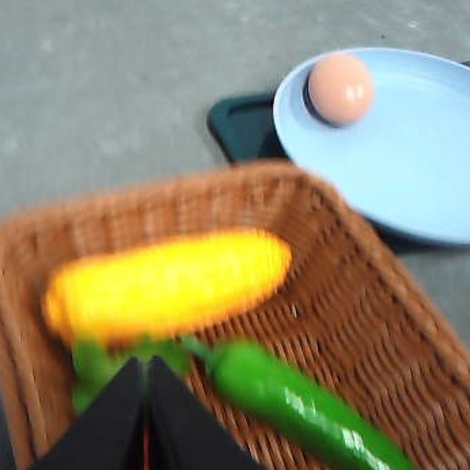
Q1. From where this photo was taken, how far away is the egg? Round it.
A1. 18 inches.

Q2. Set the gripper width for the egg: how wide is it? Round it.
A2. 2 inches.

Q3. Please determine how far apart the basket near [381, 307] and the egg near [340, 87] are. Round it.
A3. 8 inches.

